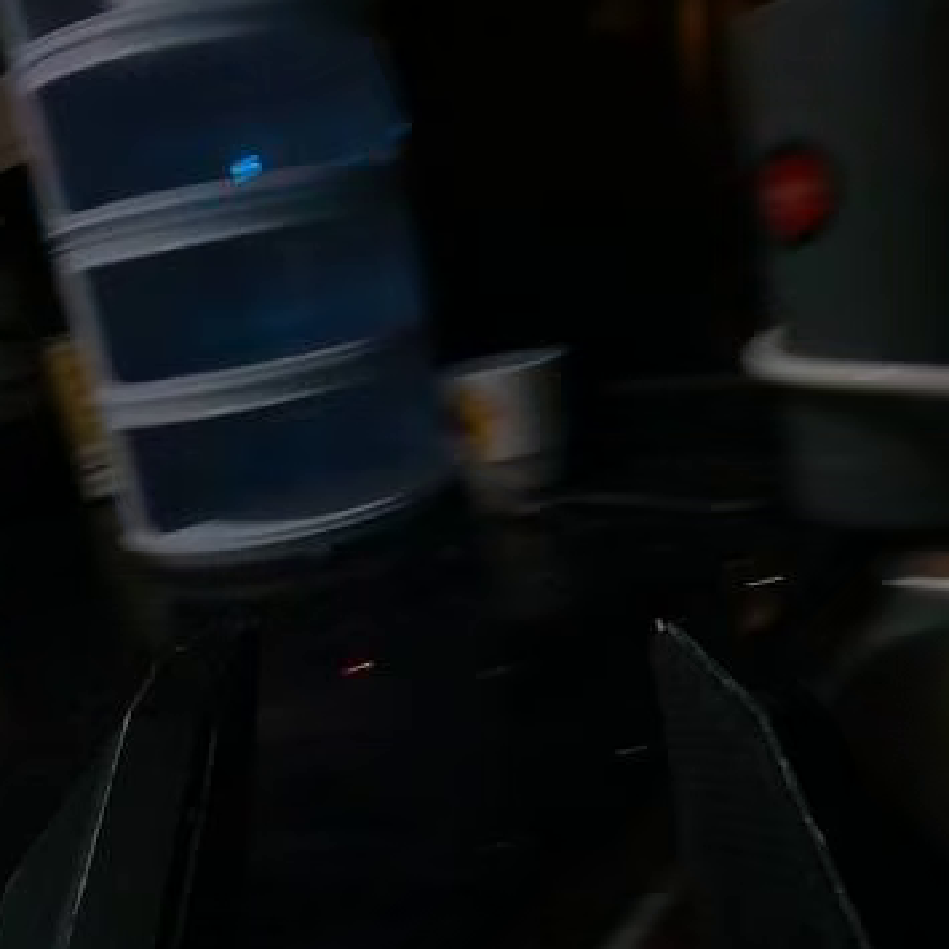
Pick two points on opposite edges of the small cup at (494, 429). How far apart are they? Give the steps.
Real size ~ 6.6 cm
Opposite edges: (455, 429), (562, 429)
Size in pixels = 562 - 455 = 107 px
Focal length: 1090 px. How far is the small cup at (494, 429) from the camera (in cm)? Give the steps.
Distance from the camera = focal length * real size / size in pixels = 1090 * 6.6 / 107 = 67.2 cm
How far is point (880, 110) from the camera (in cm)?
43.6
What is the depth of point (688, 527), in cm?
55.4
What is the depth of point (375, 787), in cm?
36.1
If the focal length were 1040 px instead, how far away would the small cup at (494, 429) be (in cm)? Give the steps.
Distance from the camera = focal length * real size / size in pixels = 1040 * 6.6 / 107 = 64.1 cm
